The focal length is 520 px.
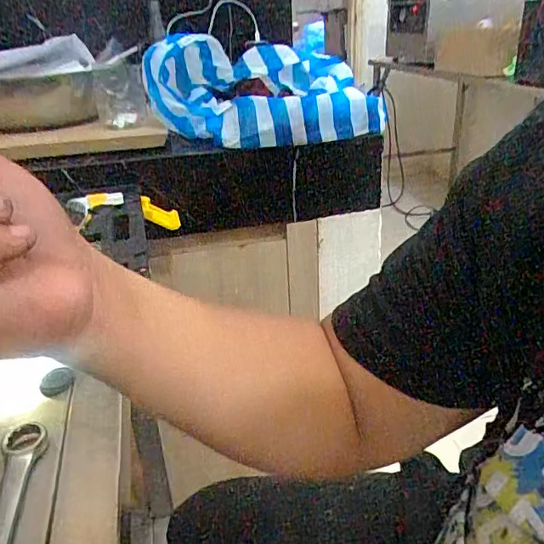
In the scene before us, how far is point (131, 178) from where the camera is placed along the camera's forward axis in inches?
29.86

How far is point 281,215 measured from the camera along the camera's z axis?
2.936 feet

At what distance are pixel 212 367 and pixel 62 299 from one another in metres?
0.10

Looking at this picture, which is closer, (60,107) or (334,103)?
(334,103)

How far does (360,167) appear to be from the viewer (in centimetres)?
87.4

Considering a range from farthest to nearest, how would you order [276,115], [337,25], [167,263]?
[337,25], [167,263], [276,115]

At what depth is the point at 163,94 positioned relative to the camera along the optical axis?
0.76 m

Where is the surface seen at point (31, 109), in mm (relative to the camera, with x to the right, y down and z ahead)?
(-392, -265, 846)

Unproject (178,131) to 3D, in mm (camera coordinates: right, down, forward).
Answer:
(-146, -218, 805)

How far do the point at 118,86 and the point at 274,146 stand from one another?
261mm

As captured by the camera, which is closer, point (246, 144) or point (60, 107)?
point (246, 144)

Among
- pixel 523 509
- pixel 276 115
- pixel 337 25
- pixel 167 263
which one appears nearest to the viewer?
pixel 523 509

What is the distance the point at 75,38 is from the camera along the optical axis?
33.70 inches

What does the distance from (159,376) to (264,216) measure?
61.2cm

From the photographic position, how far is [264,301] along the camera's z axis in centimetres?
93.8

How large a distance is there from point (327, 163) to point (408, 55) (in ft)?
5.01

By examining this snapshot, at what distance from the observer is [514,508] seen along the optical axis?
300 millimetres

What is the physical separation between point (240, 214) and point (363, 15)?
1.75 m

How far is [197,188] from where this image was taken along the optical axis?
2.639 feet

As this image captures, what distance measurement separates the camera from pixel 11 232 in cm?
22.1

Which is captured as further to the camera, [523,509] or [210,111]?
[210,111]

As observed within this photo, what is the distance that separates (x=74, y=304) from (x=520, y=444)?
24.3 centimetres

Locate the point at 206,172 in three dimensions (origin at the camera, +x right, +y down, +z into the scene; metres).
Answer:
(-0.099, -0.149, 0.783)
